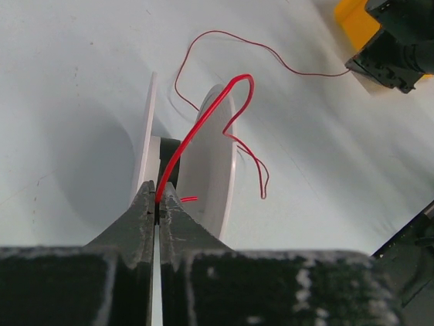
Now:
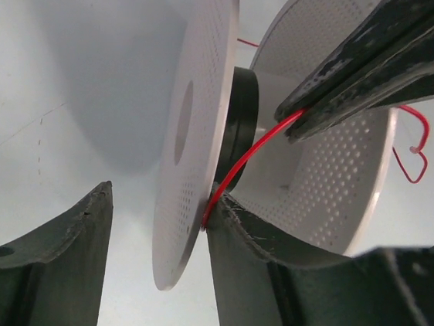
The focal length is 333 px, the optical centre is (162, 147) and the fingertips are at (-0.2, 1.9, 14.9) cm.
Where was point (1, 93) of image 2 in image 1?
[9, 163]
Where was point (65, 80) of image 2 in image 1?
[56, 155]
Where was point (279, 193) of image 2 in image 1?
[199, 214]
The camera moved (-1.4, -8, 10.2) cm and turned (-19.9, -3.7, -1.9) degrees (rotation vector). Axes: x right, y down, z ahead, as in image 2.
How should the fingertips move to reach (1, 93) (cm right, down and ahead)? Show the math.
Same point in image 1: (9, 163)
Lens distortion: small
Corrected for the turn = (9, 163) rotated by (19.9, 3.7, 1.9) degrees = (30, 40)
Disparity in y = 40 - 93 = -53 px
Pixels from centre = 40 - 147 = -107 px
Depth = (focal length * move down - pixels from centre * move ahead) / disparity = (333 * (-8) - (-107) * 10.2) / (-53) = (-2664 - (-1091.4)) / (-53) = -1572.6 / (-53) = 29.7 cm
Right of the camera = (x - centre x) * depth / focal length = (1 - 162) * 29.7 / 333 = -14.4 cm
Down from the camera = (y - centre y) * depth / focal length = (93 - 147) * 29.7 / 333 = -4.8 cm
Offset = (right, down, depth) - fingertips = (-14.4, -4.8, 29.7) - (-0.2, 1.9, 14.9) = (-14.2, -6.7, 14.8) cm
Would the fingertips close on that exact spot? no
